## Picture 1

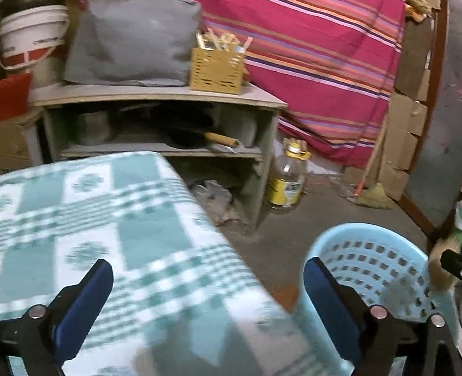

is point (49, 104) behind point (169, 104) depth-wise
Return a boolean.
False
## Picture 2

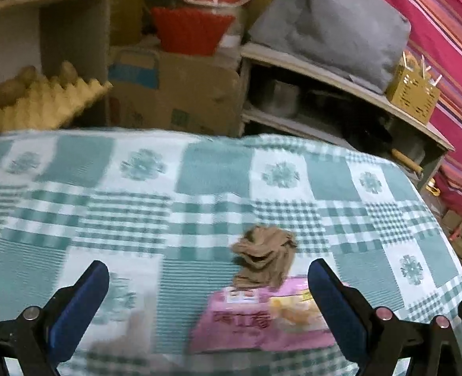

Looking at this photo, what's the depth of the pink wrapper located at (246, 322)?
0.147 m.
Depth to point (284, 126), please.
0.735 m.
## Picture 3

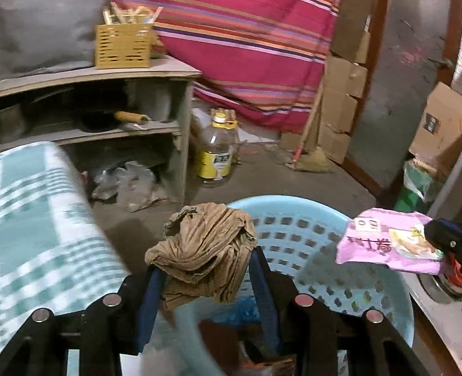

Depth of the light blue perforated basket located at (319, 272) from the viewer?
0.317 m.
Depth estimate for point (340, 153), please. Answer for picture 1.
1.368 m.
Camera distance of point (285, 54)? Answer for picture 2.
0.678 m.
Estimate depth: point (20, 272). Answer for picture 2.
0.130 m.
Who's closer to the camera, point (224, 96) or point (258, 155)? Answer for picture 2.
Point (258, 155).
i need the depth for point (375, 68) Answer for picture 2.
0.579 m.
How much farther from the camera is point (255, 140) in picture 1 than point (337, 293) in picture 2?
0.753 m.
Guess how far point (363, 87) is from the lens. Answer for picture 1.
1.137 m.
